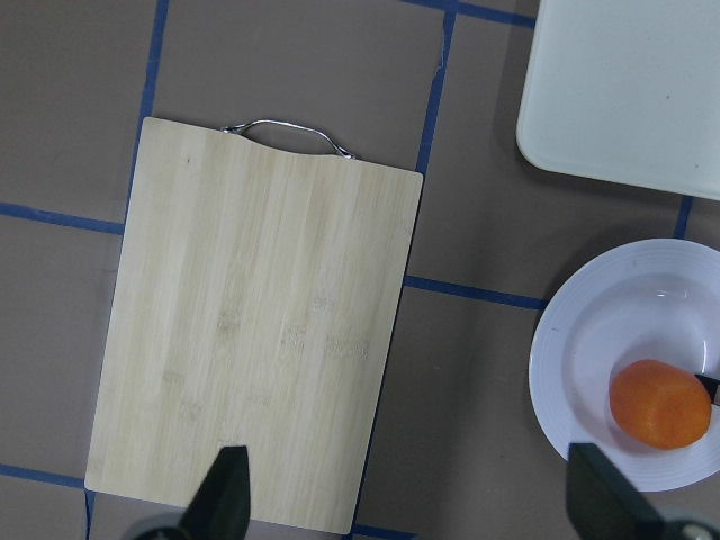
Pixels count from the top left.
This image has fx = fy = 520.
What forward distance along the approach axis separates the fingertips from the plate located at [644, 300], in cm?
31.0 cm
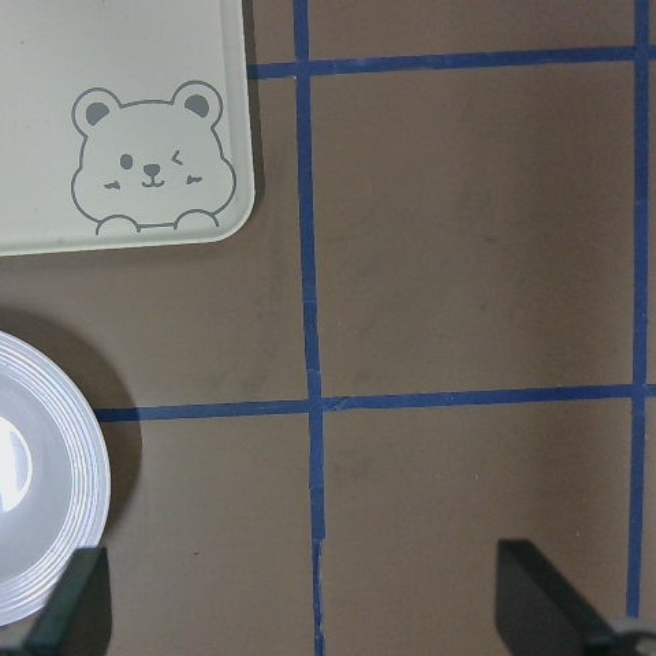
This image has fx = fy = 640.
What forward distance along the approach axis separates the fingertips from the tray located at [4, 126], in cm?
30.4 cm
